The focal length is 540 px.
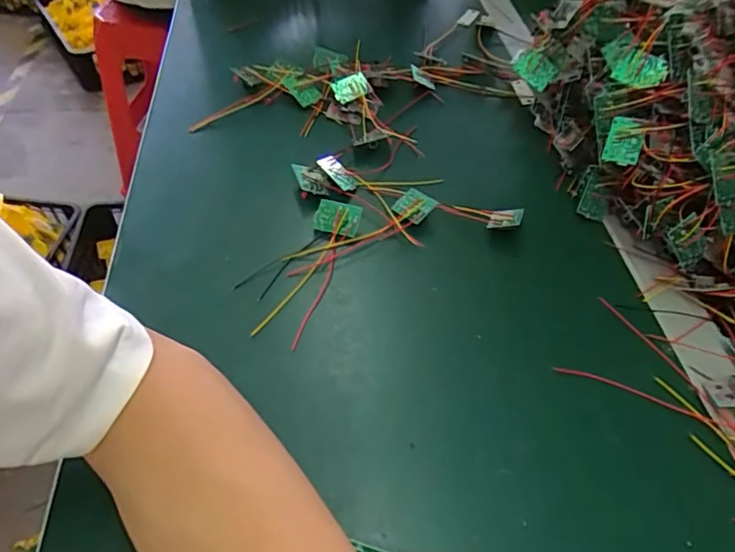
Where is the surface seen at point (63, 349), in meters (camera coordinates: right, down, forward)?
(-0.131, 0.032, 0.243)

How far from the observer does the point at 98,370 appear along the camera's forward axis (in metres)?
0.253

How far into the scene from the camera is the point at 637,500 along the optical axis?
0.309m

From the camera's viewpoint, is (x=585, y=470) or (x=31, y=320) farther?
(x=585, y=470)

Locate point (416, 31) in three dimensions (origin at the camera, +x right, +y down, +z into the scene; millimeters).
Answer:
(70, -344, 764)

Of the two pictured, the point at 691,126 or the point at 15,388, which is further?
the point at 691,126

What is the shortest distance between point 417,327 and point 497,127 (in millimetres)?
294

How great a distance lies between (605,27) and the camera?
0.462 meters

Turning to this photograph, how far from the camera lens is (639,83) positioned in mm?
408

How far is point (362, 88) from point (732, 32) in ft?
1.056

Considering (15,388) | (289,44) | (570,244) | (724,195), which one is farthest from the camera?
(289,44)

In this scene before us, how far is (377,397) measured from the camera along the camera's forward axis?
352mm

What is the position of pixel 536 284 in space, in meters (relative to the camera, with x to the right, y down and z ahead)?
(0.126, 0.007, 0.397)

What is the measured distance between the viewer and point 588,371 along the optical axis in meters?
0.360

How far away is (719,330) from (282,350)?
313 mm

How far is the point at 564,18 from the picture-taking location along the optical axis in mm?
461

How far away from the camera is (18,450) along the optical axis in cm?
24.9

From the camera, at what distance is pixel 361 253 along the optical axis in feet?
1.400

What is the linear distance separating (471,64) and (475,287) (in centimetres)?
33.8

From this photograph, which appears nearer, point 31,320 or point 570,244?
point 31,320

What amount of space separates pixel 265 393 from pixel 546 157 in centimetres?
33.6

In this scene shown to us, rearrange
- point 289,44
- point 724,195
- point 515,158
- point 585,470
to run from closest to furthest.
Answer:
point 585,470 → point 724,195 → point 515,158 → point 289,44

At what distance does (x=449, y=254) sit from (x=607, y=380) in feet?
0.478
